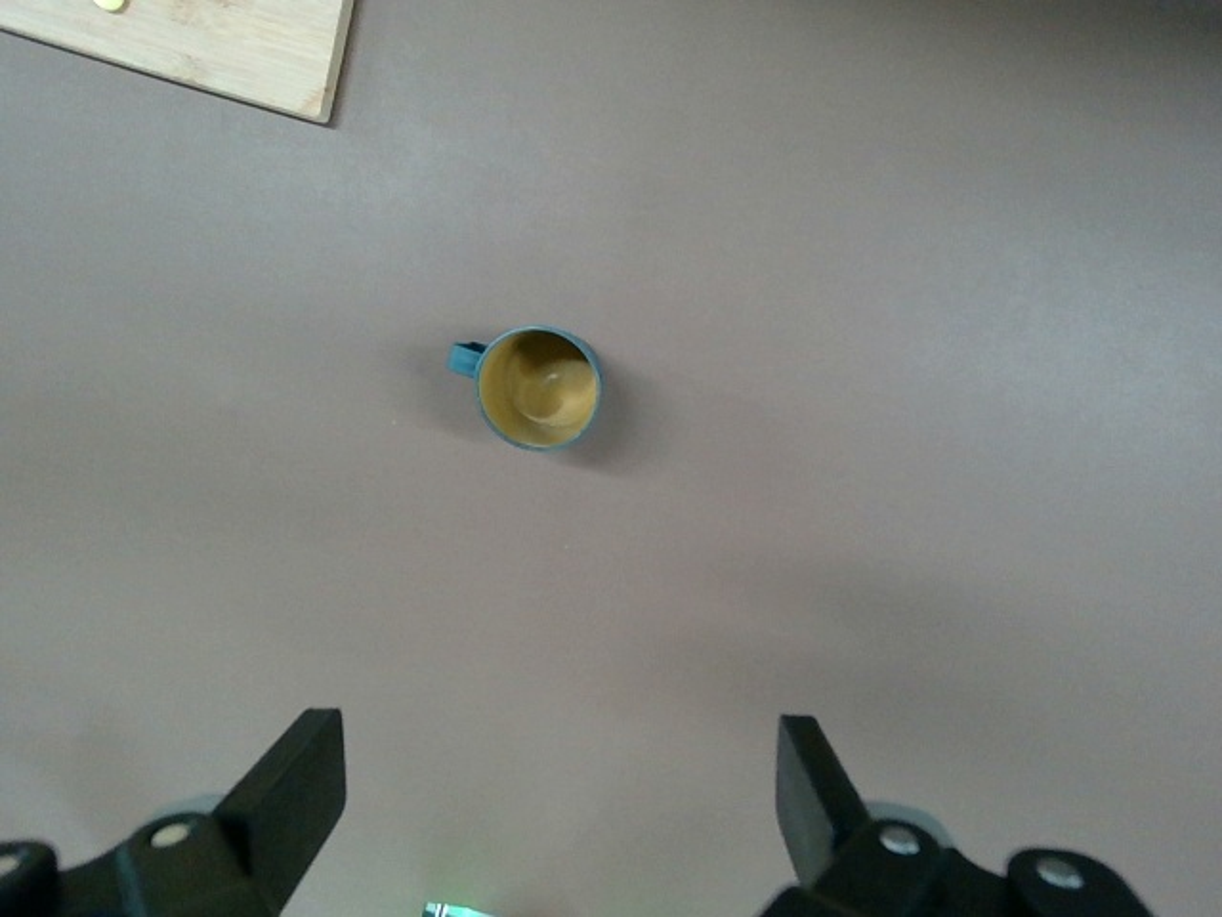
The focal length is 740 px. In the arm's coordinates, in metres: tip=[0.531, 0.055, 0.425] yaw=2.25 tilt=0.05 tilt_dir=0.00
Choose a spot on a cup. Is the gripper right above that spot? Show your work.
Cup: at (537, 377)
Spot straight below the gripper: (614, 453)
Gap right in the image ≈ -0.058 m
Gap up in the image ≈ 0.060 m
Image right, in the arm's axes = (cos(yaw), sin(yaw)) = (cos(2.25), sin(2.25)) = (-0.628, 0.778)
Image up, in the arm's axes = (-sin(yaw), cos(yaw)) = (-0.778, -0.628)
Move = gap right · image right + gap up · image up = -0.058 · (-0.628, 0.778) + 0.060 · (-0.778, -0.628) = (-0.010, -0.083) m
Goal = tip + move = (0.531, 0.055) + (-0.010, -0.083) = (0.521, -0.028) m
Length of the move = √((-0.010)² + (-0.083)²) = 0.084 m
Lined up (within 0.02 m)? 0.084 ≥ 0.02, so no
